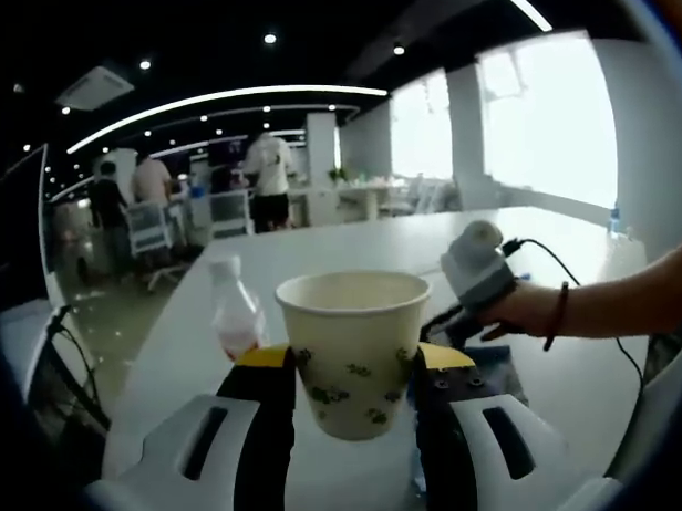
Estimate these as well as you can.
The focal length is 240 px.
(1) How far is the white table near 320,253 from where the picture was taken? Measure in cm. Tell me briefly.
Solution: I'd say 72.4 centimeters.
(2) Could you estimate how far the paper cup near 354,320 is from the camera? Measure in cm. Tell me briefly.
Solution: It's about 7.5 centimeters away.
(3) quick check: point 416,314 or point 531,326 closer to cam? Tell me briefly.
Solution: Pretty sure it's point 416,314.
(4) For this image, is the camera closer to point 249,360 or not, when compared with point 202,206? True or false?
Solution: true
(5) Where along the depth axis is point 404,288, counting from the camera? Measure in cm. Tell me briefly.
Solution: Looks like 11.9 centimeters.
